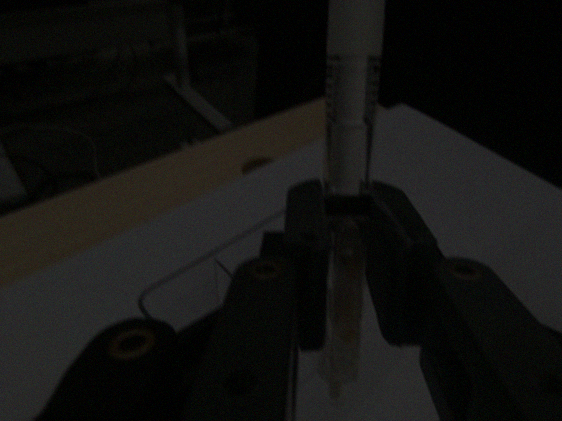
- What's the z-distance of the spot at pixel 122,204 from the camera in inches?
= 15.1
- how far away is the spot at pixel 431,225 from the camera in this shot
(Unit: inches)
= 14.5
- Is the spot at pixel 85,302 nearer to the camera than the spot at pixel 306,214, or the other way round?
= spot at pixel 306,214
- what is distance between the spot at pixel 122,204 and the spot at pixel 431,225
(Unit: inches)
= 12.0
